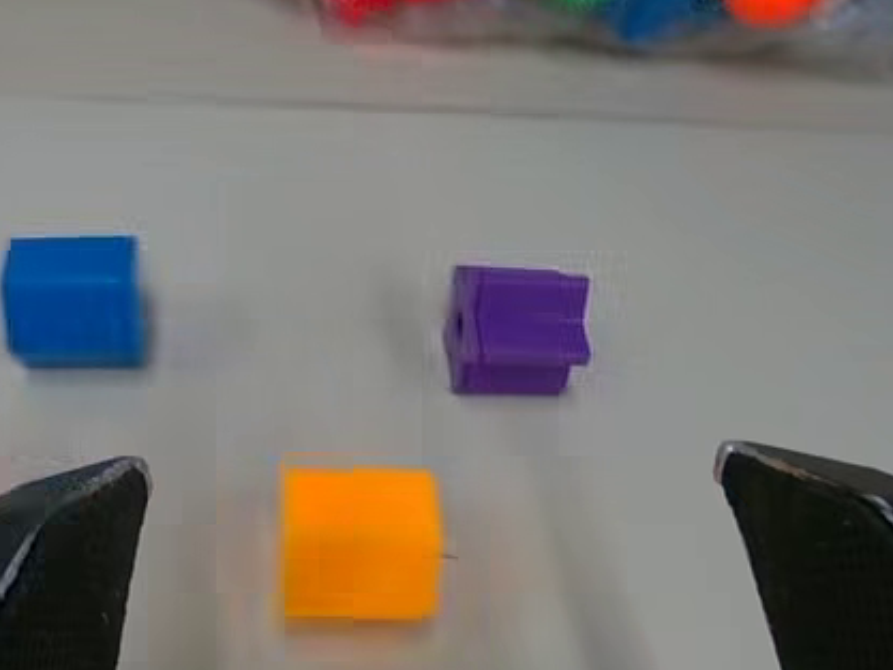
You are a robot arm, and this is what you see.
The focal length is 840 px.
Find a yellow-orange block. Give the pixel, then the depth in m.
(x=360, y=540), 0.160 m
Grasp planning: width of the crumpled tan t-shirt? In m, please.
crumpled tan t-shirt not found
